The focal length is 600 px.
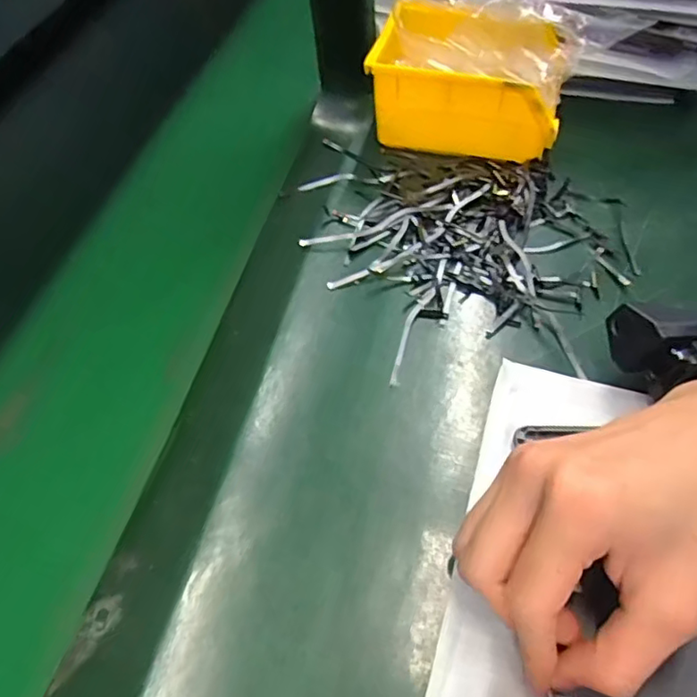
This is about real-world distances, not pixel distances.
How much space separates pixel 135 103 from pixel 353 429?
2.466 ft

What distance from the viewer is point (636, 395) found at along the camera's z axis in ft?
1.069

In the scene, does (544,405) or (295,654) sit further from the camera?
(544,405)

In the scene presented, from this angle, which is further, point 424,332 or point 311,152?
point 311,152

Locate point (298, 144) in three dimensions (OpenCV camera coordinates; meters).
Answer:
(-0.039, -0.164, 0.473)

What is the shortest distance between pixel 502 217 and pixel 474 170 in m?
0.051

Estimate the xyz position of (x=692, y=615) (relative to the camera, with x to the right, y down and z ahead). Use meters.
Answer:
(0.124, 0.095, 0.214)

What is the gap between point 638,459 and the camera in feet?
0.752

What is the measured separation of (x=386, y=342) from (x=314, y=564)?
135mm

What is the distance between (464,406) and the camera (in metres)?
0.331

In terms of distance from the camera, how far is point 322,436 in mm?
325

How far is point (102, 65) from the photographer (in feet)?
2.742

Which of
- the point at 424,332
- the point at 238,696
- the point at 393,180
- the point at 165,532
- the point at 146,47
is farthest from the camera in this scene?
the point at 146,47

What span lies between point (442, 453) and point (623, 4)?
1.226 ft

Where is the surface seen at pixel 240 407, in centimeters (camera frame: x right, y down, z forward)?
(-5.9, 3.2, 33.4)

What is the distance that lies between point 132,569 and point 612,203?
1.241 ft

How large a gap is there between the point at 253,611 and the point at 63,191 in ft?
2.842

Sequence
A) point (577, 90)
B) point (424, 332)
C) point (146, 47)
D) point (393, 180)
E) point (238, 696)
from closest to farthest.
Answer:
point (238, 696), point (424, 332), point (393, 180), point (577, 90), point (146, 47)

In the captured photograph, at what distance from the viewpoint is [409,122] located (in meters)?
0.444

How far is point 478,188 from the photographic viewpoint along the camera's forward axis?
0.424m

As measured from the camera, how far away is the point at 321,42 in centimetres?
47.6

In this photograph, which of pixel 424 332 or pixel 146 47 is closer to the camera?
pixel 424 332

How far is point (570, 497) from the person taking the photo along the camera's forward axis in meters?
0.215
